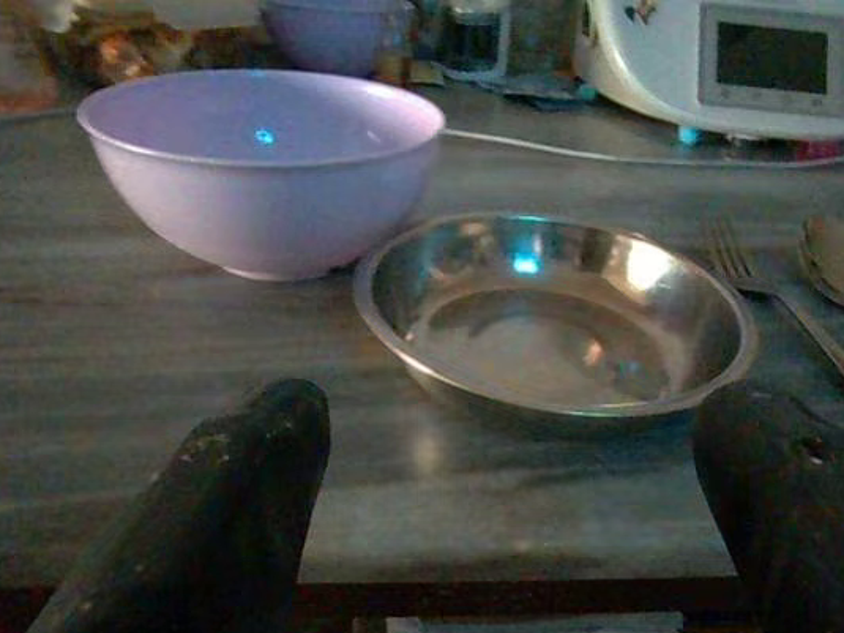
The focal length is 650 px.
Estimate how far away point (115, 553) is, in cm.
6.0
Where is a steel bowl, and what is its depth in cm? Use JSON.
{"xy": [556, 324], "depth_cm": 25.9}
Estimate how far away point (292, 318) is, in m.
0.251
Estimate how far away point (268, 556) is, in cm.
7.6
